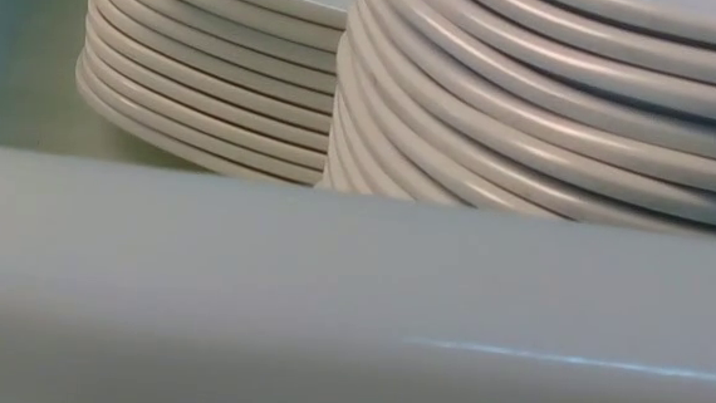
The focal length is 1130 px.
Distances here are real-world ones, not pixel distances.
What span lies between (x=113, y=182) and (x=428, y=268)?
0.039 m

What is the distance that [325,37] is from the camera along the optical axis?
32.6 centimetres

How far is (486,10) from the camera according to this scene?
207 mm

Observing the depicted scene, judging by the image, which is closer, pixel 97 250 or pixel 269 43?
pixel 97 250

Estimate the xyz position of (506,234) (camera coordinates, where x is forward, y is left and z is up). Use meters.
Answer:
(0.137, -0.017, -0.004)

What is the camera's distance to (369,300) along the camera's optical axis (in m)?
0.124

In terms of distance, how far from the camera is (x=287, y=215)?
0.134 meters

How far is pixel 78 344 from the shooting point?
0.395 feet

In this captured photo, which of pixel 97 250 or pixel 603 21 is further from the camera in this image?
pixel 603 21

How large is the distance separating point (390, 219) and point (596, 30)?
2.88 inches

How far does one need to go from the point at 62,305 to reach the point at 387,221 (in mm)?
40

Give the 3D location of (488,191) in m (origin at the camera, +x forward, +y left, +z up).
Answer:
(0.212, -0.024, 0.002)

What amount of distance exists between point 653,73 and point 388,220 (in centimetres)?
7.7

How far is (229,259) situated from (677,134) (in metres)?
0.097

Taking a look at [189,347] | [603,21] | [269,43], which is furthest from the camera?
[269,43]

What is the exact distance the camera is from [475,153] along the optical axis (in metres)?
0.212

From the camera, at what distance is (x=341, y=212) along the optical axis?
136mm

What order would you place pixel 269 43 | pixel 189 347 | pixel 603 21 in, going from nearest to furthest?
pixel 189 347 → pixel 603 21 → pixel 269 43

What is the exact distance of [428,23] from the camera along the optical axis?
8.44 inches

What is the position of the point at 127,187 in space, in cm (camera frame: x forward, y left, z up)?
(13.3, 2.7, 0.2)

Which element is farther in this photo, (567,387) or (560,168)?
(560,168)

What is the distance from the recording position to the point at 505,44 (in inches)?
7.98
